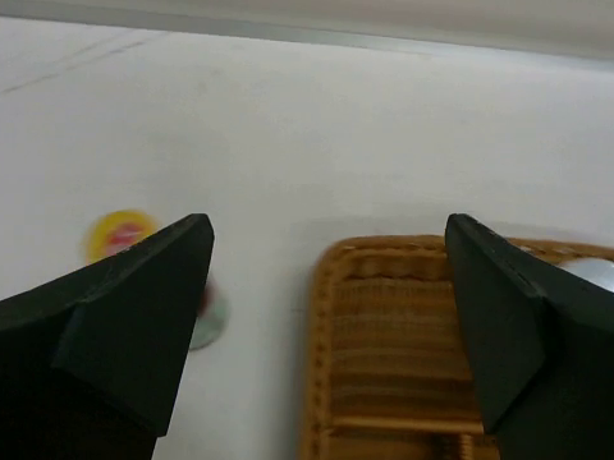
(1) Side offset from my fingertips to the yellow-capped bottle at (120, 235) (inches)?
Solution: Laterally, the yellow-capped bottle at (120, 235) lies away from the gripper tips by 3.8 in left.
